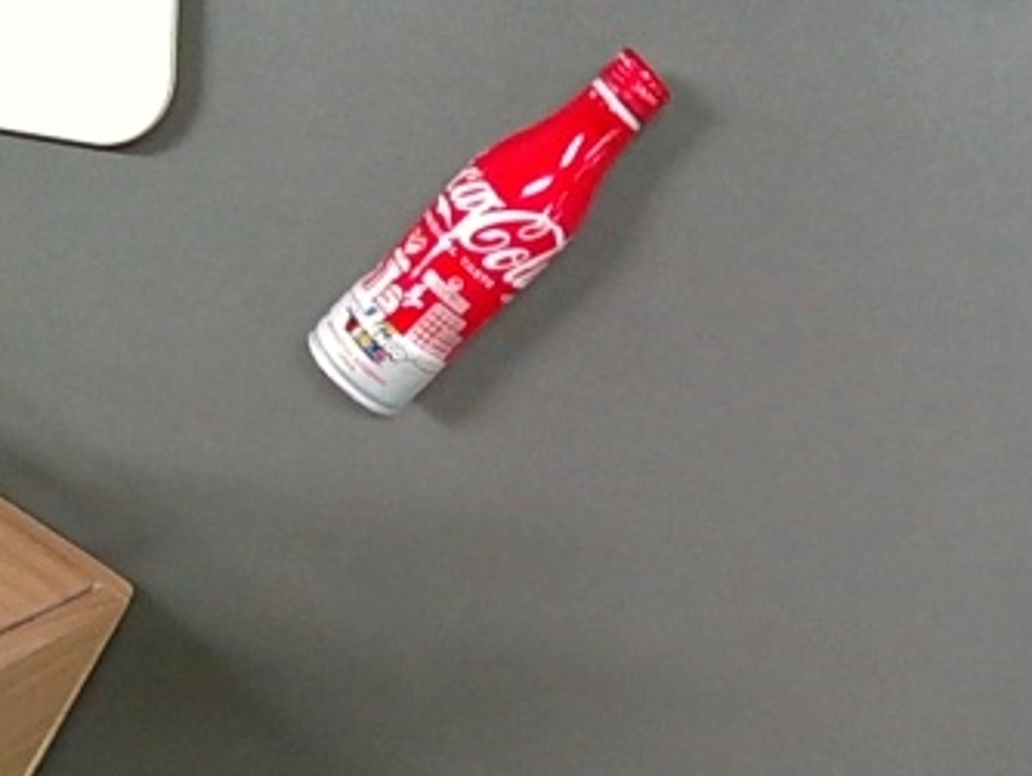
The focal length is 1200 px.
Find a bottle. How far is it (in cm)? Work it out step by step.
Position in the image: (511, 208)
Edge pixels: (338, 384), (650, 72)
Apparent size = sqrt((650 - 338)^2 + (384 - 72)^2) = 441 px
Real size ≈ 18.5 cm
Distance from the camera = focal length * real size / apparent size = 1200 * 18.5 / 441 = 50.3 cm
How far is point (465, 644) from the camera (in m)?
0.588
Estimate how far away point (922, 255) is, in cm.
52.8
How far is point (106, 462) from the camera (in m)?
0.578
